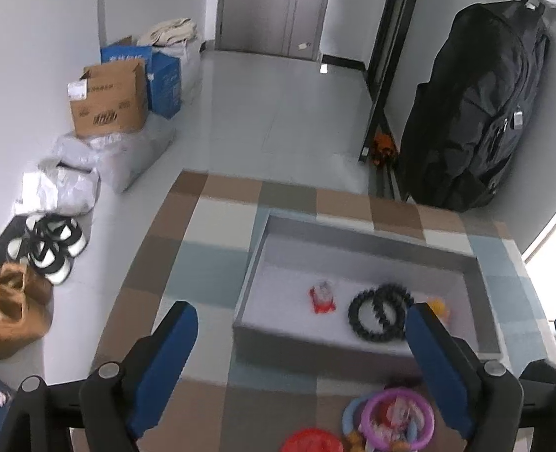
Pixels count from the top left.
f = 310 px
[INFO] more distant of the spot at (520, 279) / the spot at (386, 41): The spot at (386, 41).
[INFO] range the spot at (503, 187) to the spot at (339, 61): 213.5 centimetres.
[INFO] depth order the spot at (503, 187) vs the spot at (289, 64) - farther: The spot at (289, 64).
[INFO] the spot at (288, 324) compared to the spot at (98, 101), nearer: The spot at (288, 324).
